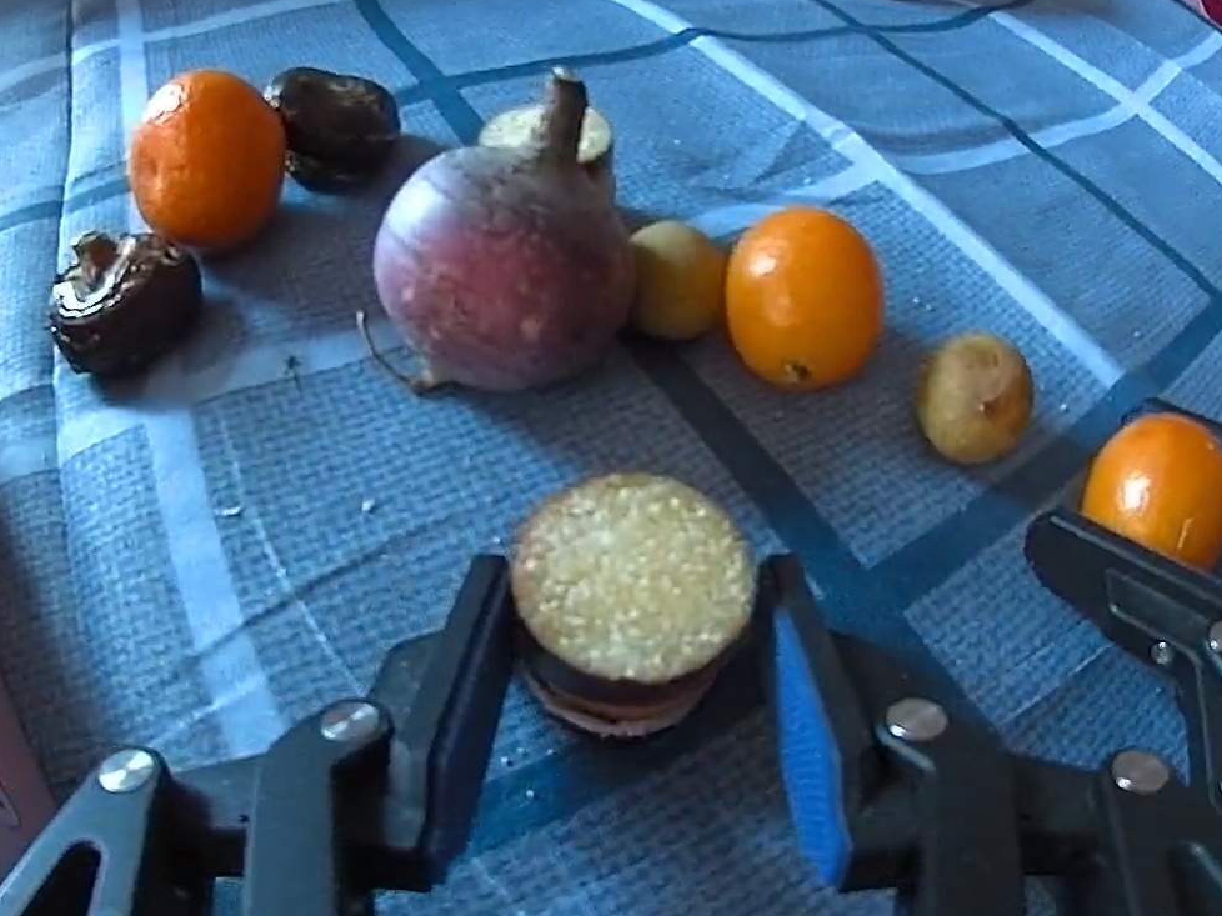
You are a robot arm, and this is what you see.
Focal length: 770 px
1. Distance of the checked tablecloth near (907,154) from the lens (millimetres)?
241 mm.
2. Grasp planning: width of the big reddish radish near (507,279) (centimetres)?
4.9 cm.
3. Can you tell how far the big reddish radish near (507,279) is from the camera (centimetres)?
13.0 cm.
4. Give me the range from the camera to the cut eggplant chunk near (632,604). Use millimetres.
100 mm.
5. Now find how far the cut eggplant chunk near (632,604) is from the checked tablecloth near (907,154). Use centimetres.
20.1 cm.
